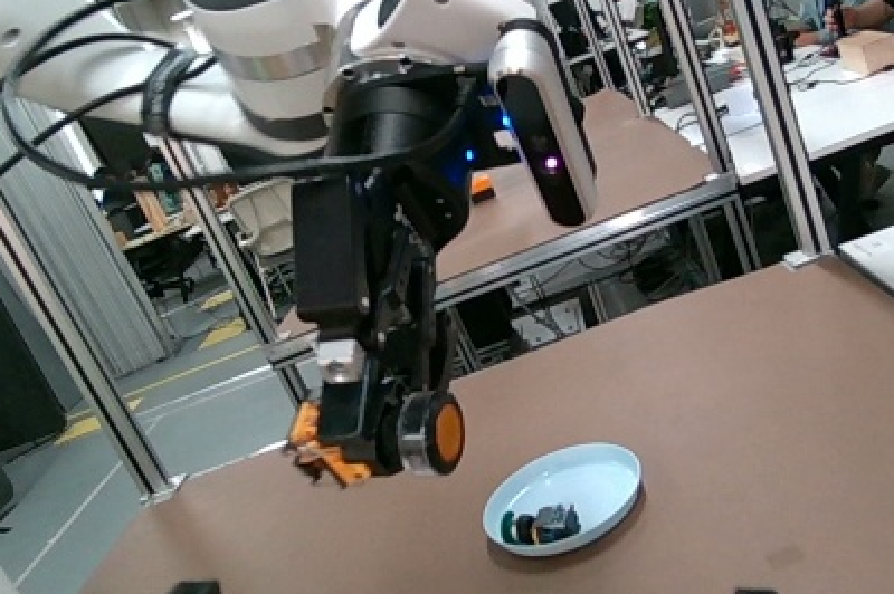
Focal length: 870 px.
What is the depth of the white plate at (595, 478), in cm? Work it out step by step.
Physical size: about 18.3 cm
Edge pixels: (485, 530), (640, 472)
Size in pixels = sqrt((640 - 485)^2 + (530 - 472)^2) = 165 px
Depth = focal length * physical size / size in pixels = 870 * 18.3 / 165 = 96.5 cm
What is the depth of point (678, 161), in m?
2.359
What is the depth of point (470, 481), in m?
1.112
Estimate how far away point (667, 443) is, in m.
1.019
